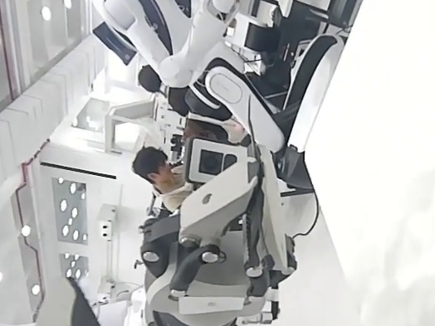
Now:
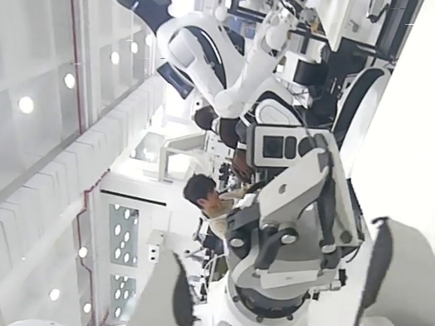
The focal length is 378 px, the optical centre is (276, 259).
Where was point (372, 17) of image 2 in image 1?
out of view
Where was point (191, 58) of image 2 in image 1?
[131, 19]
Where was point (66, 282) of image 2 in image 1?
[10, 263]
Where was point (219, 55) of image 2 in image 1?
[162, 17]
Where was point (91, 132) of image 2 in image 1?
[25, 98]
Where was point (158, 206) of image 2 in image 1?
[107, 180]
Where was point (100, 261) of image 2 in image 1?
[46, 240]
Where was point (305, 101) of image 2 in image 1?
[258, 68]
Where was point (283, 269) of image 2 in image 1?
moved
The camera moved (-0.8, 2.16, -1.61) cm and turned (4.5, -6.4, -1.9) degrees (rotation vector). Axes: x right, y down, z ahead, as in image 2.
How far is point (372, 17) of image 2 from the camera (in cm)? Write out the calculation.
Same point in image 1: out of view, so can't triangulate
Depth by eye: about 245.6 cm
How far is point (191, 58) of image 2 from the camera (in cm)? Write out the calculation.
Same point in image 1: (131, 19)
Lens distortion: too large to triangulate
Depth by eye: about 148.4 cm
